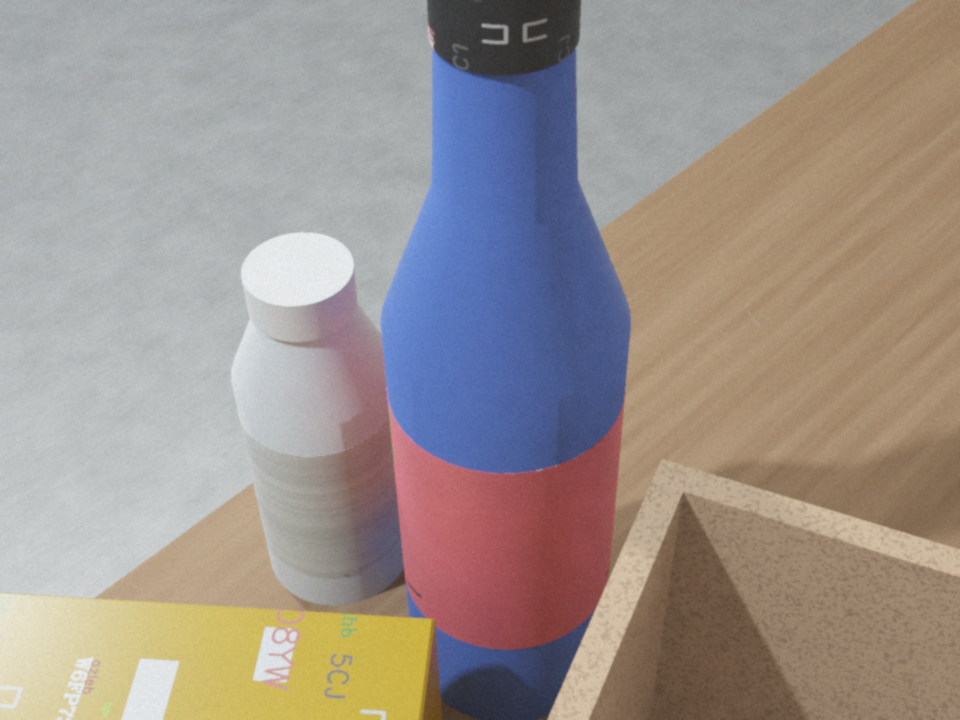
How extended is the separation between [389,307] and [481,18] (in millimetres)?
85

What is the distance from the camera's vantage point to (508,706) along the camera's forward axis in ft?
1.25

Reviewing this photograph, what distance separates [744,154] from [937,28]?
0.508 ft

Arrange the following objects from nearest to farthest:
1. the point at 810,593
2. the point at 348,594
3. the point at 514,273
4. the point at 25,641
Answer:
the point at 514,273
the point at 810,593
the point at 25,641
the point at 348,594

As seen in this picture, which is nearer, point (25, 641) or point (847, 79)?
point (25, 641)

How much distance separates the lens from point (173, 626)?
335mm

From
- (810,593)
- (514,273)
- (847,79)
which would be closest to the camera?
(514,273)

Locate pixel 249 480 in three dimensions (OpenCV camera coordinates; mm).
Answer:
(-246, 129, 1384)

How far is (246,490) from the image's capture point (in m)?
0.45

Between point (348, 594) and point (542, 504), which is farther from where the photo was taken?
point (348, 594)

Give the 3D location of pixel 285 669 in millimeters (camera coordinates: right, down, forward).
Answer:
(-49, 78, 326)

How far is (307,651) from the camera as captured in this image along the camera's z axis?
32.9 centimetres

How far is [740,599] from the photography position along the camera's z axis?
0.31 meters

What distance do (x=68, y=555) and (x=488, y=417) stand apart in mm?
1124

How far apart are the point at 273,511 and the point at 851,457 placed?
8.07 inches

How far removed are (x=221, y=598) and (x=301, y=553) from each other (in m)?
0.04

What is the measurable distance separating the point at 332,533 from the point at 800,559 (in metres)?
0.15

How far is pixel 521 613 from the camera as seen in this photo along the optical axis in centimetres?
34.6

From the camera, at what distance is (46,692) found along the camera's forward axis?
0.32 metres

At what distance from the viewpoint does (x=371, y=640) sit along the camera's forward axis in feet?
1.09

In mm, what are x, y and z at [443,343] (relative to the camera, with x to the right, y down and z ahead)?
(-8, -4, 287)

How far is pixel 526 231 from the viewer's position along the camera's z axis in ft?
0.89
